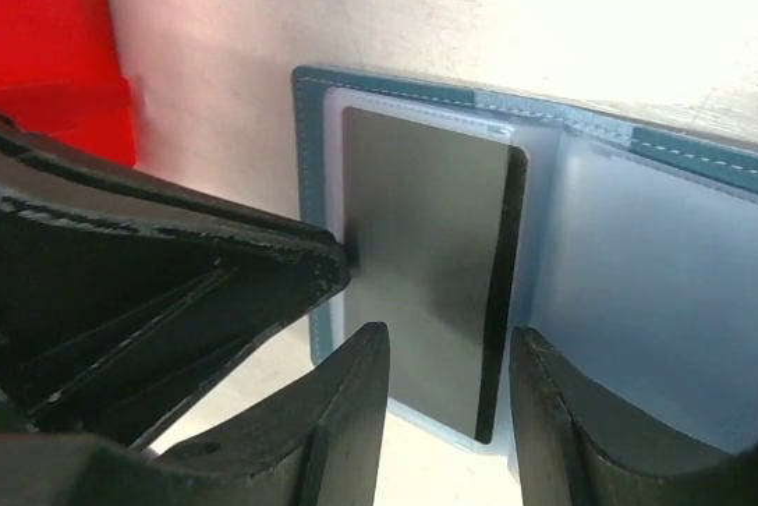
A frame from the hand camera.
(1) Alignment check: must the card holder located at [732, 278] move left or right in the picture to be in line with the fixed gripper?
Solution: left
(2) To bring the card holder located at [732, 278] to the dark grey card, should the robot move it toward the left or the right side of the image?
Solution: left
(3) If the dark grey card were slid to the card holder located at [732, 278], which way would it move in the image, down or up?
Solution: down
